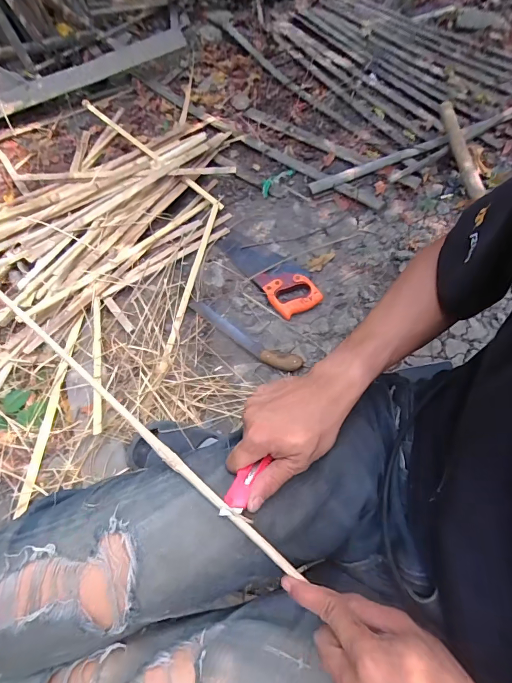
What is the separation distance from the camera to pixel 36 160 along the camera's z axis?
3.957 ft

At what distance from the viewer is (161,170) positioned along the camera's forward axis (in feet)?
3.601

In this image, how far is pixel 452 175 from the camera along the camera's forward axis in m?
1.071

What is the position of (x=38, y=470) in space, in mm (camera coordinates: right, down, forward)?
(-460, 274, 803)

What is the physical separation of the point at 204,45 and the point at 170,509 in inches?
66.48

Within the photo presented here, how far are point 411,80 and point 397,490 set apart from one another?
1.381m

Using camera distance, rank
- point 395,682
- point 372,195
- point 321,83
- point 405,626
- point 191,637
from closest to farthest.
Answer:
point 395,682
point 405,626
point 191,637
point 372,195
point 321,83

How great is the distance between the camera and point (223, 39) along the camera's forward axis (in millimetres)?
1446

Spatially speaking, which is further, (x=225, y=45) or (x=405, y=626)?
(x=225, y=45)

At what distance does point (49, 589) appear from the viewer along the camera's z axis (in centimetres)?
28.8

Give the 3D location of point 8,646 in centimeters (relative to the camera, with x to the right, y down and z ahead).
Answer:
(-18.3, 22.5, 27.9)

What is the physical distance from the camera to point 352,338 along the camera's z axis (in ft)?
1.283

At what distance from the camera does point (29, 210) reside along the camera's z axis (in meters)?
1.051

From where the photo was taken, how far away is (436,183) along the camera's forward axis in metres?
1.072

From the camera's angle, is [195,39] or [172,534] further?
[195,39]

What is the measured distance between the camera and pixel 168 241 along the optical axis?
1.037 meters

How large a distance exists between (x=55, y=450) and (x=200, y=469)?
1.971ft

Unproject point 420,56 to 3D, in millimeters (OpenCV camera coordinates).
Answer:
(568, -984, 1330)

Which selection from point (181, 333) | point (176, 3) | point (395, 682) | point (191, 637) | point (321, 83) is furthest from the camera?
point (176, 3)

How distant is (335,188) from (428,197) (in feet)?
0.842

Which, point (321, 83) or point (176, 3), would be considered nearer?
point (321, 83)

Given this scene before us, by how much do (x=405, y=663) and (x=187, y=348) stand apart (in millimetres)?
730

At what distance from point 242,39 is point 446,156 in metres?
0.905
